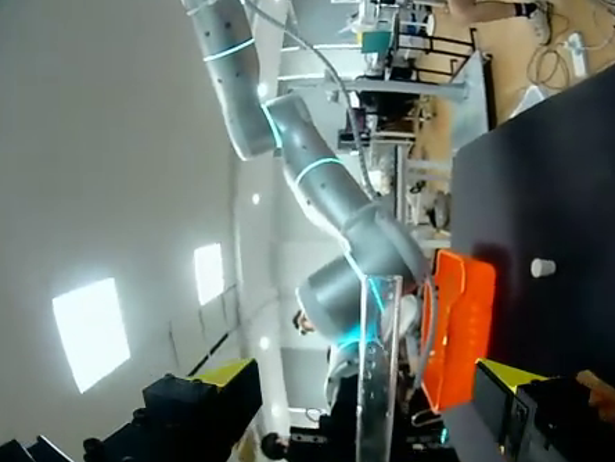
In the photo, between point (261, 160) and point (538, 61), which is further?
point (261, 160)

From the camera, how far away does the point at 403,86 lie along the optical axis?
2119 millimetres

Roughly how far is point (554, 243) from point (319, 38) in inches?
240.28

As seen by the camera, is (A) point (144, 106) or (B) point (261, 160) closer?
(A) point (144, 106)

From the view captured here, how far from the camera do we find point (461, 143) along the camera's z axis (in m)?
2.140

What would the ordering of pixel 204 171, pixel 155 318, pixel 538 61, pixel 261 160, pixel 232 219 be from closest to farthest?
pixel 538 61, pixel 155 318, pixel 204 171, pixel 232 219, pixel 261 160

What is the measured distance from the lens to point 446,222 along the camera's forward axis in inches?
82.19

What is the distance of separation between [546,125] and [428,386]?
1.755ft

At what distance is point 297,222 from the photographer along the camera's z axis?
533.2cm

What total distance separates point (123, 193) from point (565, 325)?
2.393 meters

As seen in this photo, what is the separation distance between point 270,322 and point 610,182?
5.368 metres

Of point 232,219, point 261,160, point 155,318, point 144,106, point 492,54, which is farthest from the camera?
point 261,160

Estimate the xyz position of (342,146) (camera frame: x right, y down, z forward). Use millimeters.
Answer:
(601, -1539, 5174)

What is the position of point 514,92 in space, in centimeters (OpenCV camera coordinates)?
(123.3, -92.1, 135.9)

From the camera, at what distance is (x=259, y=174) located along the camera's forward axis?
185.75 inches

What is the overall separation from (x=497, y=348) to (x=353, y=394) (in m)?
0.294

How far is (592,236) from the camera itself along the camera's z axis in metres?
0.186

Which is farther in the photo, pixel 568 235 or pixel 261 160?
pixel 261 160

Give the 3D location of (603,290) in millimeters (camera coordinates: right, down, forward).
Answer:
(269, 50, 164)

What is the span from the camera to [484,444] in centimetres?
35.2

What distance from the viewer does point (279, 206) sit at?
5.387 meters

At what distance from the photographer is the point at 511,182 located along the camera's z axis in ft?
1.185

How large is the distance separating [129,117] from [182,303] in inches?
68.37
